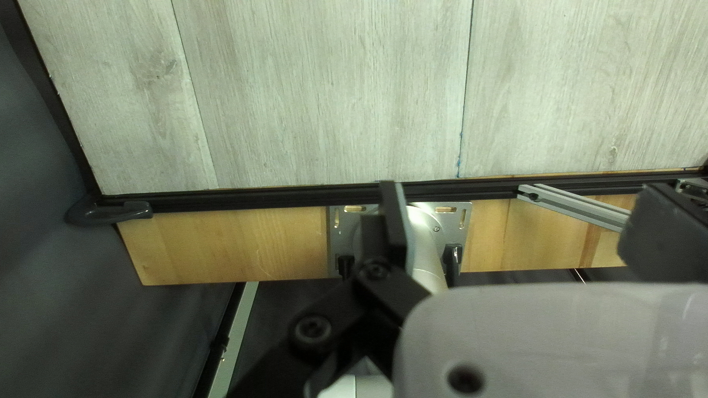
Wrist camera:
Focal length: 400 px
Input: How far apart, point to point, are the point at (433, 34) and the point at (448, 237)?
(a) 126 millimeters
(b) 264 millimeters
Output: b
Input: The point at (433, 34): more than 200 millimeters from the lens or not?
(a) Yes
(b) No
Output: a
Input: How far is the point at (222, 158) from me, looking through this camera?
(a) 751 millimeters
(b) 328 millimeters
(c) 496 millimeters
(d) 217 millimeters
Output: c
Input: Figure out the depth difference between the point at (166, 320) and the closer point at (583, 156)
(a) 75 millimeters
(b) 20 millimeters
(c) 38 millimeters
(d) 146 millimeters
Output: d
